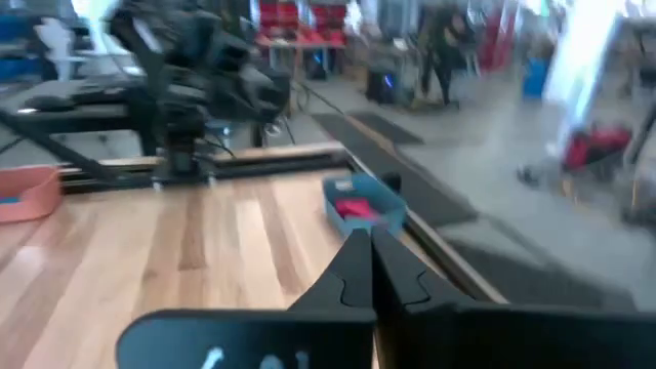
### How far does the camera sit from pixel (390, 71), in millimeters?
5190 mm

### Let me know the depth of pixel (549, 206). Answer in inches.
110.0 in

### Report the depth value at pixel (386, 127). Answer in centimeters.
464.3 cm

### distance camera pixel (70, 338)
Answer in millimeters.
354 mm

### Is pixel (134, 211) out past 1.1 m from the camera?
no

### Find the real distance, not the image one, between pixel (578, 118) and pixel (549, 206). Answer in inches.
66.6 in

